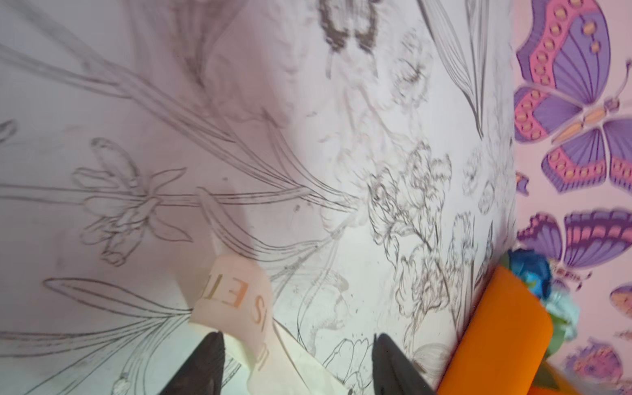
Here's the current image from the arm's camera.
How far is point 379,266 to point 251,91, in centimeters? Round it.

15 cm

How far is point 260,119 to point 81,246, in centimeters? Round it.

8 cm

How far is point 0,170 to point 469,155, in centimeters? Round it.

36 cm

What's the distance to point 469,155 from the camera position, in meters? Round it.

0.32 m

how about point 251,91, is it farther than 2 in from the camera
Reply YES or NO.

YES

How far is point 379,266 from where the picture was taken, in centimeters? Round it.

22 cm

